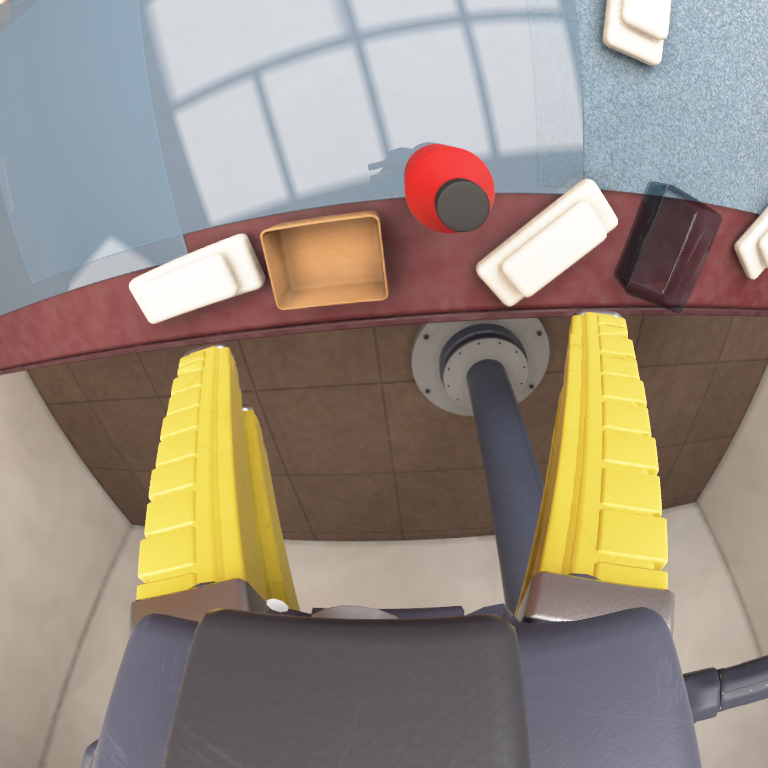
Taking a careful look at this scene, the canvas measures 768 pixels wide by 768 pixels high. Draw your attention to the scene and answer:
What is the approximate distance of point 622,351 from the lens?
10.0cm

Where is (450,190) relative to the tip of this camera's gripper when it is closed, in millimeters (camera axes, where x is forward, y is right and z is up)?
(124, 44, 142)

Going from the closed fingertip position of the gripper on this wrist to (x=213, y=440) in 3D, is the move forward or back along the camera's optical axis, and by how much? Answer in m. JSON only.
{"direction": "back", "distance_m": 0.053}

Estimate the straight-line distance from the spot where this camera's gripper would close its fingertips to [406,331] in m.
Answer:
1.325

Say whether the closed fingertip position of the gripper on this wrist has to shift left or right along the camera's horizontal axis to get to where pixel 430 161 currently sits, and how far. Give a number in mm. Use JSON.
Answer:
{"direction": "right", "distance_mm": 36}

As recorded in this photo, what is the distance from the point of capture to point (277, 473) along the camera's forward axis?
1.972 meters

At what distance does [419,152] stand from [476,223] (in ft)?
0.563

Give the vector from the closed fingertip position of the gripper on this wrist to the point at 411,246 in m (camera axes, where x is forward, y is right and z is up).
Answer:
(0.394, 0.033, 0.193)

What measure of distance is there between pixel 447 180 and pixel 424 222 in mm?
64

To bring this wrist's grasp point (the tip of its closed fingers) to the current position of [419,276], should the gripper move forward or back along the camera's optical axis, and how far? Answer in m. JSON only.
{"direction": "forward", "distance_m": 0.421}

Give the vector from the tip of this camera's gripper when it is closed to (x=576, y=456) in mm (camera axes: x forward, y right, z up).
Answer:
(-72, 34, -20)

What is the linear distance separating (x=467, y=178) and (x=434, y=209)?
4.1cm

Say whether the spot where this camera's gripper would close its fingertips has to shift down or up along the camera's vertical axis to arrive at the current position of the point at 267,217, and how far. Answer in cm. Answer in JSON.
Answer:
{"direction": "up", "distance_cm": 23.7}

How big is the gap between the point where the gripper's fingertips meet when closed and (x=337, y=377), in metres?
1.460

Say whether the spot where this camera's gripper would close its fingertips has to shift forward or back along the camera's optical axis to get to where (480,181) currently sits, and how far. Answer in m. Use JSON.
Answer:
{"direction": "forward", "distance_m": 0.165}

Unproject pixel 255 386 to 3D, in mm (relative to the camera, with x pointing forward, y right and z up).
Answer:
(1640, -555, -11)

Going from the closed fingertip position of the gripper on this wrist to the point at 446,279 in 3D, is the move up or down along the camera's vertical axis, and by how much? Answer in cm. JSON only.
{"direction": "up", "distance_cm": 15.1}

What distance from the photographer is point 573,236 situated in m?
0.455

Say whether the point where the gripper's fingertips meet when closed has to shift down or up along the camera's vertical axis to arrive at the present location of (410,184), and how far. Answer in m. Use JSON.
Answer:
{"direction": "up", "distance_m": 0.183}

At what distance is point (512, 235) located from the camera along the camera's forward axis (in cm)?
50.6
